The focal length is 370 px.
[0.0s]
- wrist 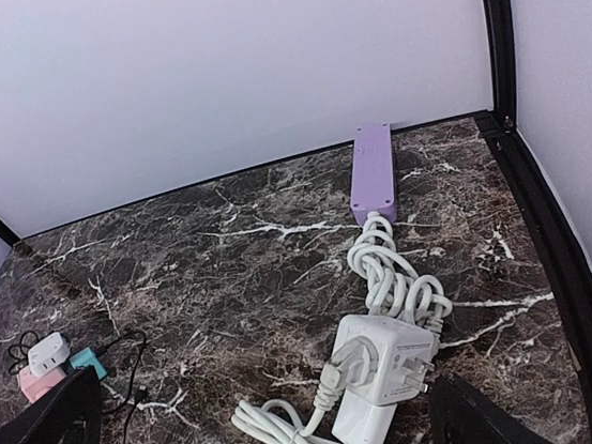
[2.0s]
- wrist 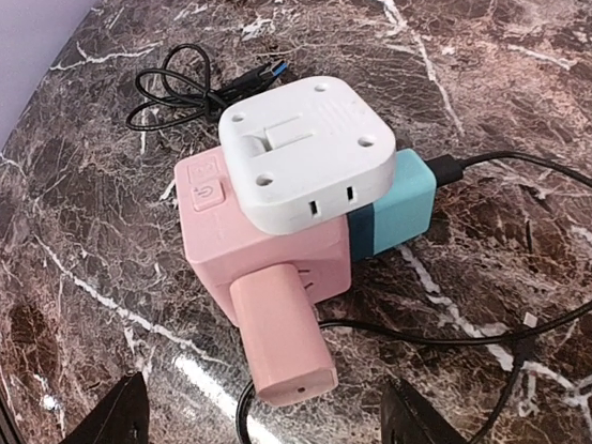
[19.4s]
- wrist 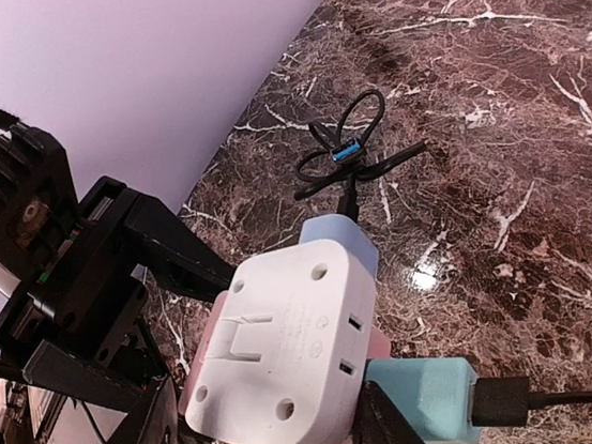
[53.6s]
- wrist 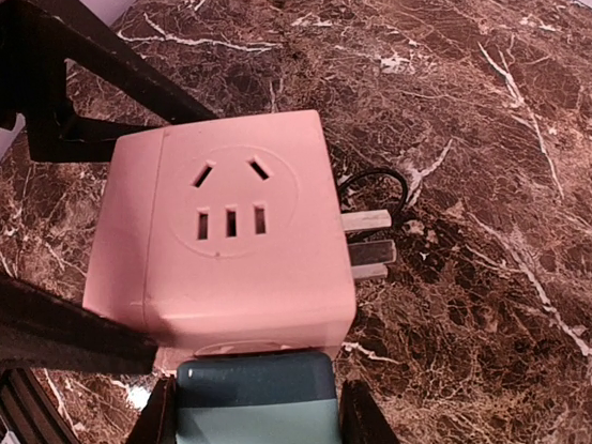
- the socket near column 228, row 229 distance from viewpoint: 7.9 centimetres
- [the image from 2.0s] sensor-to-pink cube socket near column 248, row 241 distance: 12.2 centimetres
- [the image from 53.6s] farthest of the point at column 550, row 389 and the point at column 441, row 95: the point at column 441, row 95
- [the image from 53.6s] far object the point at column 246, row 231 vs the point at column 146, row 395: the point at column 146, row 395
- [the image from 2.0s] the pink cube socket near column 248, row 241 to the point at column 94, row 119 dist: 31.0 centimetres
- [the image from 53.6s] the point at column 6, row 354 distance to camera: 5.2 centimetres
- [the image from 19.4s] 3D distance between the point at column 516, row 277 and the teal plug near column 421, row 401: 21.4 centimetres
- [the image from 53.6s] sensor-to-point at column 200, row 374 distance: 8.0 centimetres
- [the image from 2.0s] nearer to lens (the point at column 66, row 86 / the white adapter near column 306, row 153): the white adapter near column 306, row 153
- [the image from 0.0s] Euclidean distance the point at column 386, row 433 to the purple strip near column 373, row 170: 29.2 centimetres
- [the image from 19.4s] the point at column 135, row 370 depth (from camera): 45.5 centimetres
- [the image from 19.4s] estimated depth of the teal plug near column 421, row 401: 9.3 centimetres
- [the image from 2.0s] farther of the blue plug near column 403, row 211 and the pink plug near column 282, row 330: the blue plug
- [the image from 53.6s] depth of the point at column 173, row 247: 7.5 centimetres
